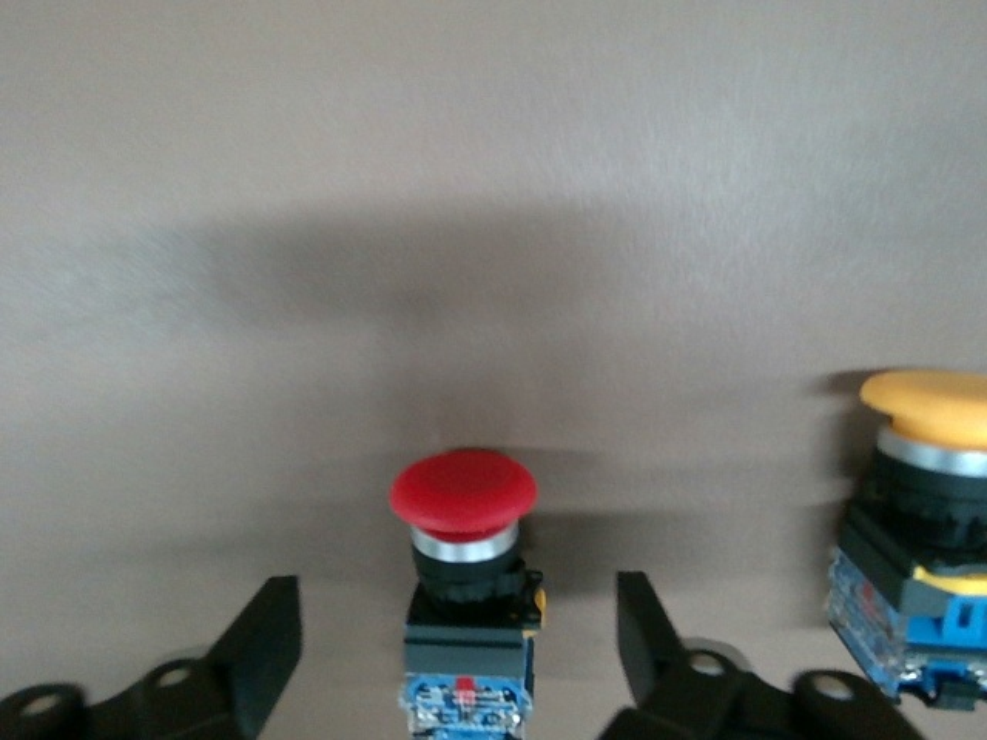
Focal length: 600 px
width (the red button at column 460, row 494):
3.8cm
estimated depth of the orange-yellow-headed button at column 936, row 407:
13.3cm
the red button at column 460, row 494 z distance from camera:
15.2cm
true distance the red button at column 460, row 494 to the orange-yellow-headed button at column 936, row 407:
11.3cm
